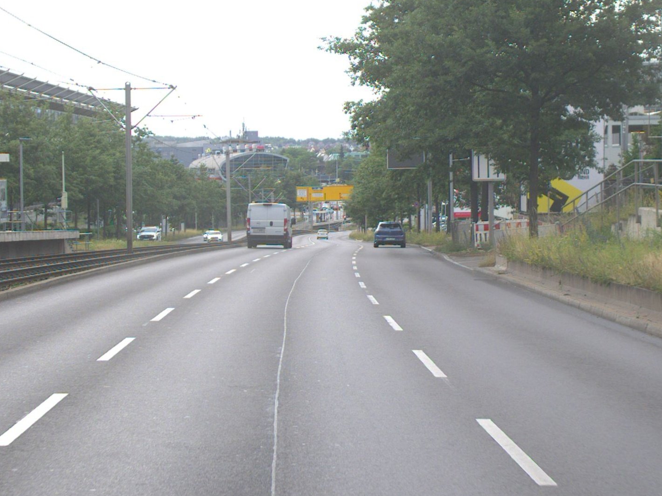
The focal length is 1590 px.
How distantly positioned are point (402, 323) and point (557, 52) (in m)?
19.2

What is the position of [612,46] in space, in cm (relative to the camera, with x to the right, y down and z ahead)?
(733, -522, 4165)

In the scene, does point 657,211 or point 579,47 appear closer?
point 657,211

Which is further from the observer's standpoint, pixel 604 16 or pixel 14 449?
pixel 604 16

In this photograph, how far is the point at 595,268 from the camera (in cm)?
2896

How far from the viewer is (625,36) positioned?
1631 inches

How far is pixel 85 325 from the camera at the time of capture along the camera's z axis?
2251cm

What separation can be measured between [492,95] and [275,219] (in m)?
31.1

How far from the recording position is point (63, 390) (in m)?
14.5

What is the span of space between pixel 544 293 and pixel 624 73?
1663cm

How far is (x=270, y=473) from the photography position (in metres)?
9.77

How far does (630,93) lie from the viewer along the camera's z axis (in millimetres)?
41638

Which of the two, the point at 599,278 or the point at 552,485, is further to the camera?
the point at 599,278

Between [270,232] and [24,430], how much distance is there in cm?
6590

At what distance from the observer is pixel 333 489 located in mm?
9274

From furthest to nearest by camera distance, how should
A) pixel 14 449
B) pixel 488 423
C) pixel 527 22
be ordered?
pixel 527 22, pixel 488 423, pixel 14 449

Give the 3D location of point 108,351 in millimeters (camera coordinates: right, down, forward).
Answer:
(-2556, 1186, 18289)

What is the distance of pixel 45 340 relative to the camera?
19.9 m

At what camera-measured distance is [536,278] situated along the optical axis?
36.8 meters

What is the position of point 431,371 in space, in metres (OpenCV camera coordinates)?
(1.04, 1.26, 16.42)

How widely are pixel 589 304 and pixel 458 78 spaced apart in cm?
1775

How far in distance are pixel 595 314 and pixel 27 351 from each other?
423 inches

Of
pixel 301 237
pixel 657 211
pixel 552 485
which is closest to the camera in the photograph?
pixel 552 485
